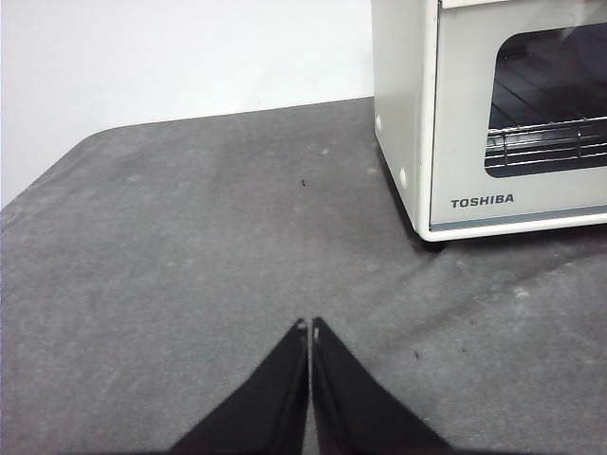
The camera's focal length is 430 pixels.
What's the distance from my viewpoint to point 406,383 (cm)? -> 24.0 cm.
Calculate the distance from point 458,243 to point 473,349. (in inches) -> 4.2 in.
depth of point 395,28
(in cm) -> 30.7 cm.
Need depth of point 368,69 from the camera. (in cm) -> 66.5 cm.
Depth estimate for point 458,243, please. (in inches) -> 13.4 in.
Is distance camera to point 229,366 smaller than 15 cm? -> No.
